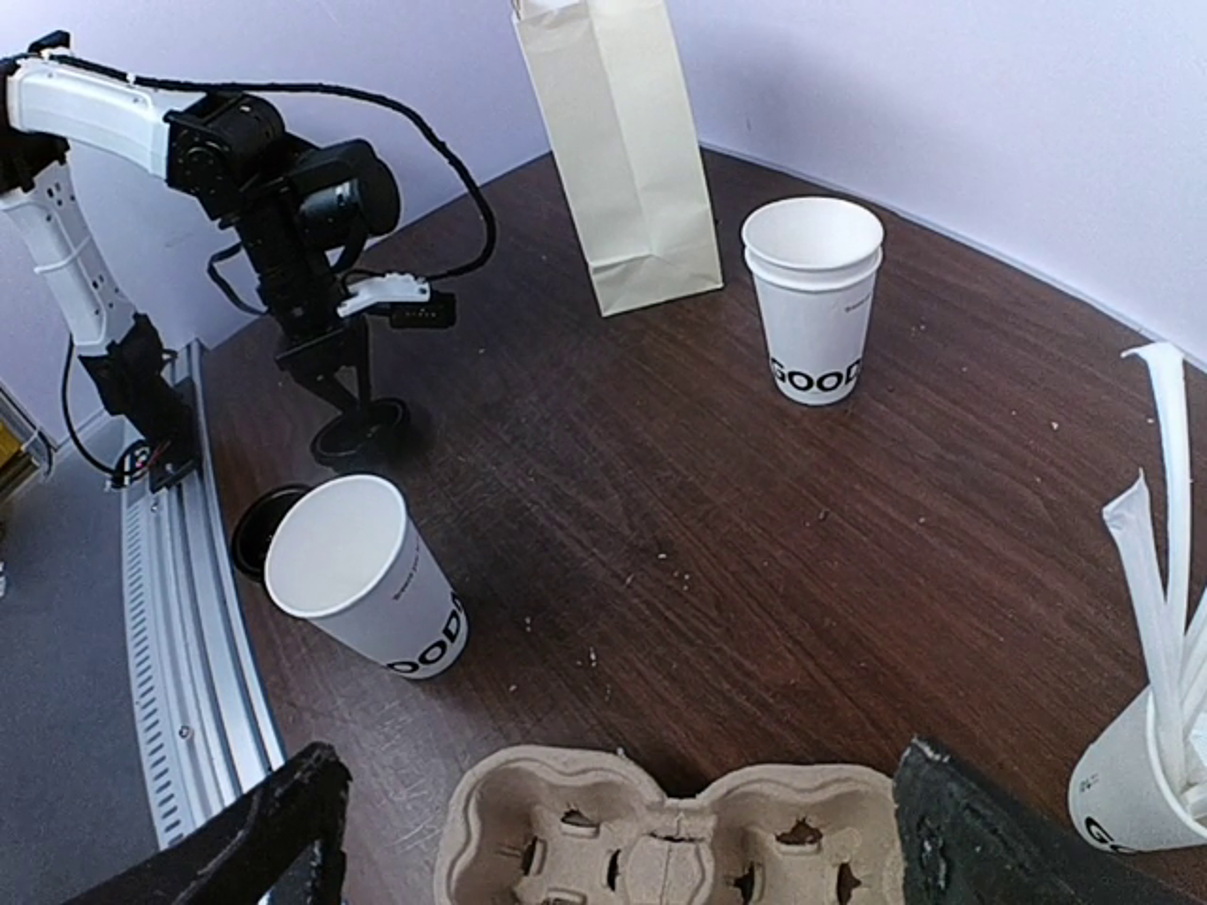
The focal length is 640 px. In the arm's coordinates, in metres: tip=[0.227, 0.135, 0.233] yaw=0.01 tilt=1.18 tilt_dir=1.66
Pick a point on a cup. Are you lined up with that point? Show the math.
Cup: pixel (349, 566)
Spot straight below the gripper: (711, 878)
Offset right in the image ≈ -0.158 m
Offset up in the image ≈ 0.138 m
Image right, in the arm's axes = (cos(yaw), sin(yaw)) = (cos(0.01), sin(0.01)) = (1.000, 0.010)
Image up, in the arm's axes = (-sin(yaw), cos(yaw)) = (-0.010, 1.000)
Move = offset right × image right + offset up × image up = -0.158 × (1.000, 0.010) + 0.138 × (-0.010, 1.000) = (-0.159, 0.136) m
Target = tip + move = (0.227, 0.135) + (-0.159, 0.136) = (0.068, 0.271) m
Length of the move = √((-0.159)² + 0.136²) = 0.209 m
Lined up (within 0.02 m)? 0.209 ≥ 0.02, so no
